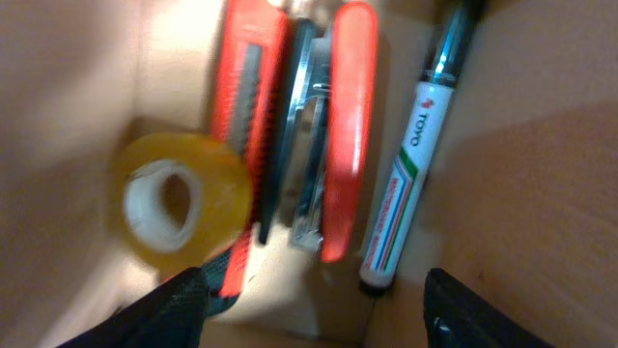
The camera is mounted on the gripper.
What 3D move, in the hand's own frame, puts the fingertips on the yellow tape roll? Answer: Left by 2.4in, up by 0.4in, forward by 1.4in
